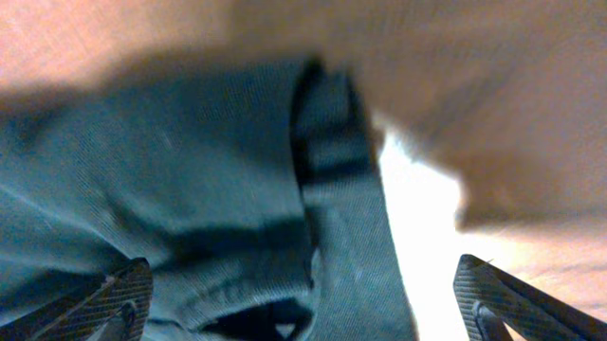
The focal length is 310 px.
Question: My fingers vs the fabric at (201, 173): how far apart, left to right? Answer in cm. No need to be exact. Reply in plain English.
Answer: It's 3 centimeters to the left.

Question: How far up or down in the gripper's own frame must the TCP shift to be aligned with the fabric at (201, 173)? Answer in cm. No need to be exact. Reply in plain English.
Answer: Go 3 centimeters up.

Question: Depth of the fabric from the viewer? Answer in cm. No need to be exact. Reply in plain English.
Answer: Close to 10 centimeters.

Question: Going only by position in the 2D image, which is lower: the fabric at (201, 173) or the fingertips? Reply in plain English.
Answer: In the 2D image, the fingertips appear lower than the fabric at (201, 173).

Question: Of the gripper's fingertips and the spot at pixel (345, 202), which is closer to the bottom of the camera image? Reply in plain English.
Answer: The gripper's fingertips are nearer the bottom of the camera image than the spot at pixel (345, 202).

